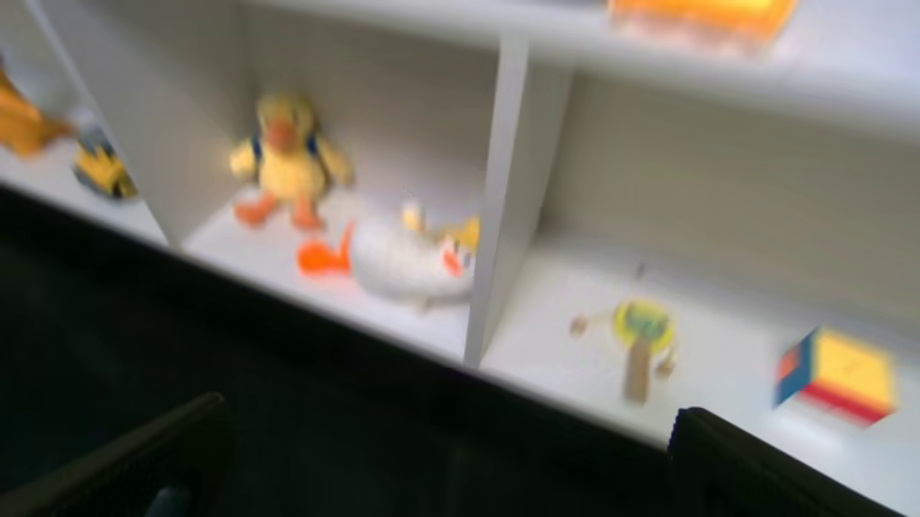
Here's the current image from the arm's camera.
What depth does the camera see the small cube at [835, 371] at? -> Somewhere near 0.372 meters.
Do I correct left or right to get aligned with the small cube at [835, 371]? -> Right, judging by the image.
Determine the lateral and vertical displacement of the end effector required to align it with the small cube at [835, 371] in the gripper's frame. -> It's 0.297 meters right and 0.178 meters down.
